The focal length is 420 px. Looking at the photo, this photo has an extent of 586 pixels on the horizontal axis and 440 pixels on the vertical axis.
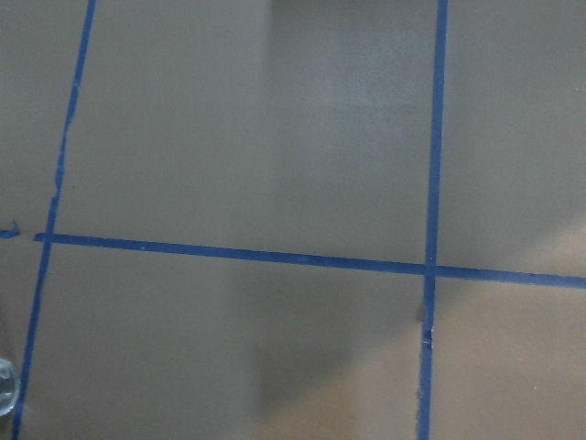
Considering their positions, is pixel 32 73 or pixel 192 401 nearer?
pixel 192 401

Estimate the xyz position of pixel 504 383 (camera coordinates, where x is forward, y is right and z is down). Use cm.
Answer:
(37.1, 18.5, 14.5)

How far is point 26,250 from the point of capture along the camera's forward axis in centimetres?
46.4

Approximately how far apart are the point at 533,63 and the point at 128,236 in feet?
1.450

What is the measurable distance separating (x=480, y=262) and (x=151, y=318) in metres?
0.324

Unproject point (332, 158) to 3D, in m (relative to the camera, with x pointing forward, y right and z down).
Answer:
(0.426, 0.039, -0.061)

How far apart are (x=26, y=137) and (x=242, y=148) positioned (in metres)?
0.259

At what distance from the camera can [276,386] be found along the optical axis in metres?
0.401

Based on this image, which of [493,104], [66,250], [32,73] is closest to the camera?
[493,104]

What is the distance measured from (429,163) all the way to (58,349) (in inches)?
16.69

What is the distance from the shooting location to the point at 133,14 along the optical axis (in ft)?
1.606

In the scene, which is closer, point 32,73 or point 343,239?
point 343,239

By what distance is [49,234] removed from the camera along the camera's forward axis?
0.463 meters

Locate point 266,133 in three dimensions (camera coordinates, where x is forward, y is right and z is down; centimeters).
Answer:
(44.1, -2.8, -8.9)

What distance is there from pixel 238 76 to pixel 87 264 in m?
0.257

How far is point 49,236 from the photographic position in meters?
0.463

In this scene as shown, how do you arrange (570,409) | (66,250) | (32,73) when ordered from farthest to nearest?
(32,73), (66,250), (570,409)

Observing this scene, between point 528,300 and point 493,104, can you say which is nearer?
point 528,300

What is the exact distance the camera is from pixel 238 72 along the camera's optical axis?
0.456 meters

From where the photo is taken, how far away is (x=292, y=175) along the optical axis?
42.9 centimetres

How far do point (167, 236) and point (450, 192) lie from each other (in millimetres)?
287

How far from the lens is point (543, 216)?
38.7 cm

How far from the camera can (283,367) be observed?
1.321 feet
